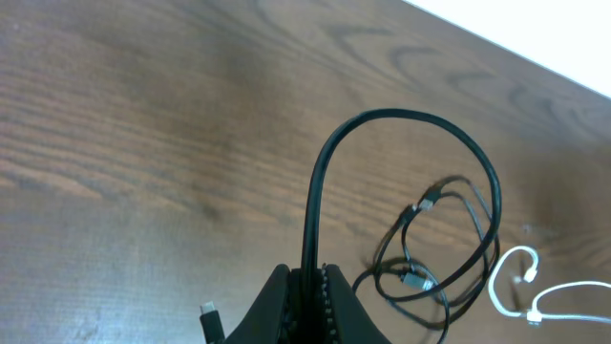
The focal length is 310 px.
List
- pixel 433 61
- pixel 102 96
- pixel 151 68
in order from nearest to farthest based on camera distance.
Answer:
pixel 102 96
pixel 151 68
pixel 433 61

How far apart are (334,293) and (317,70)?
0.34 metres

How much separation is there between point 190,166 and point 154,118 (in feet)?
0.19

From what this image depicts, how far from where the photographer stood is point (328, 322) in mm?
70

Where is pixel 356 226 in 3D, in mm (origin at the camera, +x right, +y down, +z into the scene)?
(56, 63, 358)

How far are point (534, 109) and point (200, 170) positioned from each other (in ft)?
1.83

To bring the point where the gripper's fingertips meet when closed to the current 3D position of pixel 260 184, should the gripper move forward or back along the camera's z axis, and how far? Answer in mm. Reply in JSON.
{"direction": "forward", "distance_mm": 227}

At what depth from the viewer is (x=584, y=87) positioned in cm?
61.1

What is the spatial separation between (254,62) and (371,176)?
0.19m

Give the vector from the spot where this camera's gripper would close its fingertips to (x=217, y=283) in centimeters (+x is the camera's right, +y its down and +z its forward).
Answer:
(-8.4, 7.0, 19.5)

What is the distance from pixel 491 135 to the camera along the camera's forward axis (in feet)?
1.57

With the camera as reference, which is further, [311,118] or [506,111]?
[506,111]

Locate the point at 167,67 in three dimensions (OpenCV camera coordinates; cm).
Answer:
(-14.0, -10.5, 30.7)

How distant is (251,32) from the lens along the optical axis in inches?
13.78

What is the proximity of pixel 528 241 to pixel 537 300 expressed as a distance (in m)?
0.09

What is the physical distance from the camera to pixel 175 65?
31.1 cm

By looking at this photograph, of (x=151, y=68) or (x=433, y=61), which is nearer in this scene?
(x=151, y=68)

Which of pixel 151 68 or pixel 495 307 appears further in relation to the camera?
pixel 495 307

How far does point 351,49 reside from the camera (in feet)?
1.32

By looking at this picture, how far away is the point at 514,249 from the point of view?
45.2cm

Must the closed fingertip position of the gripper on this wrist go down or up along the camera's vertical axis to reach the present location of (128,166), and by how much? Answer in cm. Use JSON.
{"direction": "up", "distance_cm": 3.9}

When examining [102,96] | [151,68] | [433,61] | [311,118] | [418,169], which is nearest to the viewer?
[102,96]

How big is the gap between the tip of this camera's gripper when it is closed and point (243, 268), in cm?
22.4

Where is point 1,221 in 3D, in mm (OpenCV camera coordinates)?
(-238, 38, 238)

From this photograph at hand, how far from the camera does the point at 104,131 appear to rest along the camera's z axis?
0.28 meters

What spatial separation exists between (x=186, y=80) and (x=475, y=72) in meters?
0.43

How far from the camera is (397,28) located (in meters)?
0.44
